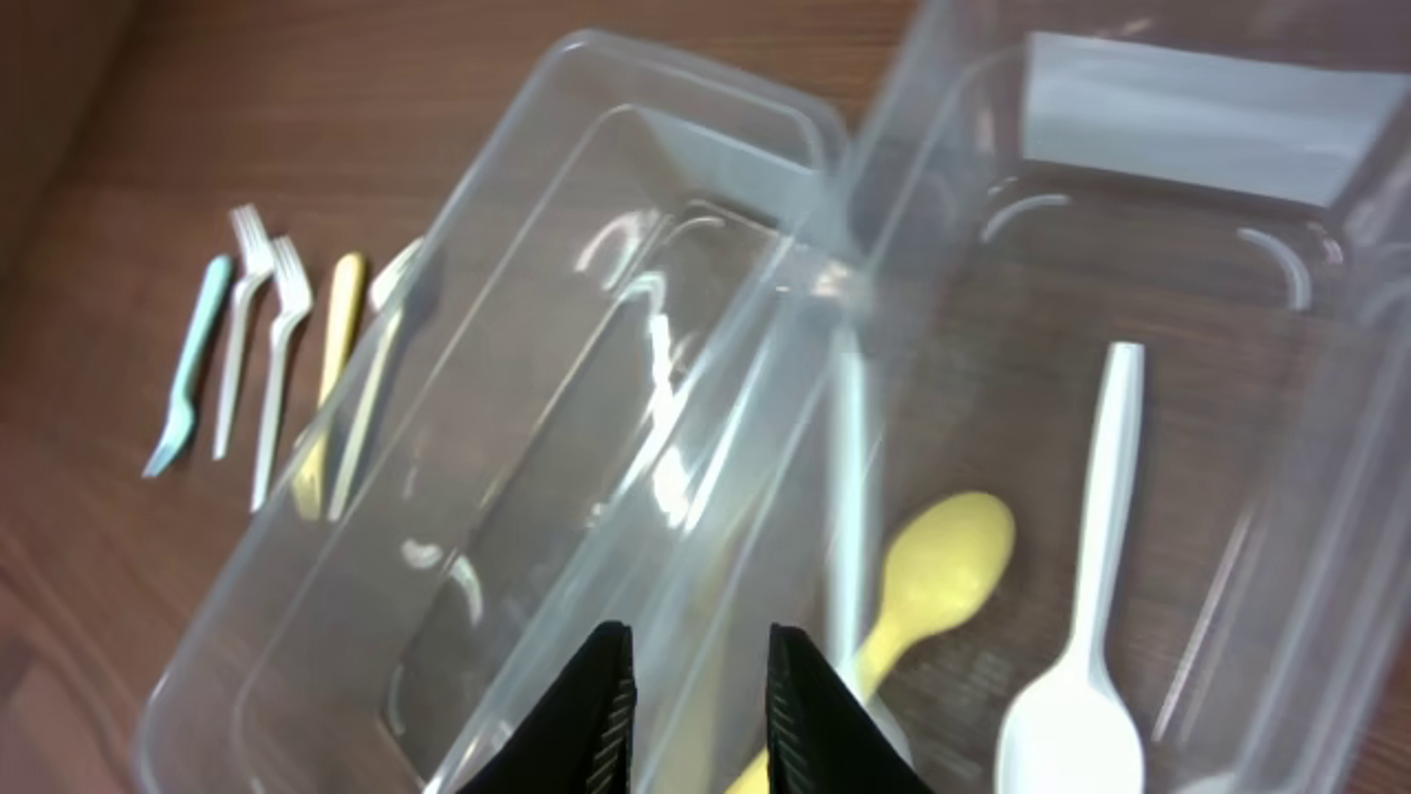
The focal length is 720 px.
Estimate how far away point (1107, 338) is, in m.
0.24
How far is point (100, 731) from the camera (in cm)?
42.6
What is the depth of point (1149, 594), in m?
0.22
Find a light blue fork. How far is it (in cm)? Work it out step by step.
Position in the image: (179, 428)
Opposite edges: (162, 471), (228, 256)
Apparent size = √((228 − 162)² + (471 − 256)²) = 225 px
Physical size ≈ 15.3 cm
Depth = focal length × physical size ÷ apparent size = 720 × 15.3 ÷ 225 = 49.0 cm
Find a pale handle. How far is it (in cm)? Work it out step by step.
Position in the image: (1118, 400)
Opposite edges: (1085, 664), (1128, 342)
Apparent size = √((1128 − 1085)² + (664 − 342)²) = 325 px
Physical size ≈ 10.4 cm
Depth = focal length × physical size ÷ apparent size = 720 × 10.4 ÷ 325 = 23.0 cm
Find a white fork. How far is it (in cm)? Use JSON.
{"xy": [296, 294], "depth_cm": 45.5}
